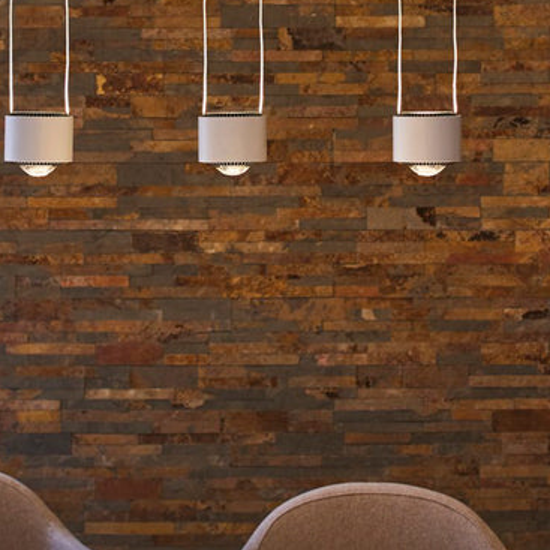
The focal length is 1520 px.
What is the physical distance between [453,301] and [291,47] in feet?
2.54

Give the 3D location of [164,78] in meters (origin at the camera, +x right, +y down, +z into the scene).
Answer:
(-0.28, -0.50, 3.93)

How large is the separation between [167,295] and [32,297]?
350 millimetres

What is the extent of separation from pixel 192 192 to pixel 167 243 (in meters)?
0.15

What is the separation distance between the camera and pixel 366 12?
155 inches

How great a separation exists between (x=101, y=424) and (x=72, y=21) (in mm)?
1041

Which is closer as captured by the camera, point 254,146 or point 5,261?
point 254,146

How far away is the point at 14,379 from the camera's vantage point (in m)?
3.93

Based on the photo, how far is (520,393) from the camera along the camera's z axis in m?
3.96

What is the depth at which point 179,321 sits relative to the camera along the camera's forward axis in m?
3.93

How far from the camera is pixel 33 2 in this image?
12.9 ft

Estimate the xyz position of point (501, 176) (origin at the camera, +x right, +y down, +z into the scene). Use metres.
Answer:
(0.58, -0.25, 3.95)

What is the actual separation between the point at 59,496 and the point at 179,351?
0.50m

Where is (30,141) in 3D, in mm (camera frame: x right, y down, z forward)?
(-443, -241, 2761)

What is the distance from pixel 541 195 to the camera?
396 centimetres

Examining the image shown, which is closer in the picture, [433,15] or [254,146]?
[254,146]

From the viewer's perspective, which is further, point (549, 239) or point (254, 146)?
point (549, 239)

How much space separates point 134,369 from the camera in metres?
3.94

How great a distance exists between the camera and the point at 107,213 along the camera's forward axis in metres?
3.93

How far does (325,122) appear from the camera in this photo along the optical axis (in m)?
3.93

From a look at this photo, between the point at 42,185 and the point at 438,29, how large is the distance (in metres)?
1.09
